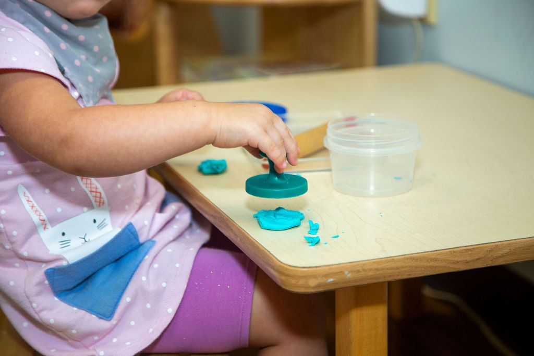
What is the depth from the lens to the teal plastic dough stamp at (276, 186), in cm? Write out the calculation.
Opposite edges: (245, 187), (307, 185)
Actual span across the line of sight: about 6.6 cm
Span in the image = sqrt((307 - 245)^2 + (187 - 185)^2) = 62 px
Focal length: about 1020 px
Distance from the camera = focal length * actual span / span in the image = 1020 * 6.6 / 62 = 108.6 cm
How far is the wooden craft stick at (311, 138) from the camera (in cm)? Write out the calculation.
Opposite edges: (295, 138), (327, 125)
Actual span across the line of sight: about 4.4 cm
Span in the image = sqrt((327 - 295)^2 + (138 - 125)^2) = 35 px
Distance from the camera = focal length * actual span / span in the image = 1020 * 4.4 / 35 = 128.2 cm
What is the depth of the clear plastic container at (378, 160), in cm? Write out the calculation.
Opposite edges: (324, 142), (420, 142)
Actual span across the line of sight: about 11.1 cm
Span in the image = 420 - 324 = 96 px
Distance from the camera = focal length * actual span / span in the image = 1020 * 11.1 / 96 = 117.9 cm
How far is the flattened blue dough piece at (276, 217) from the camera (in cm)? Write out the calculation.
Opposite edges: (257, 222), (304, 215)
Actual span across the line of sight: about 4.9 cm
Span in the image = sqrt((304 - 257)^2 + (222 - 215)^2) = 48 px
Distance from the camera = focal length * actual span / span in the image = 1020 * 4.9 / 48 = 104.1 cm
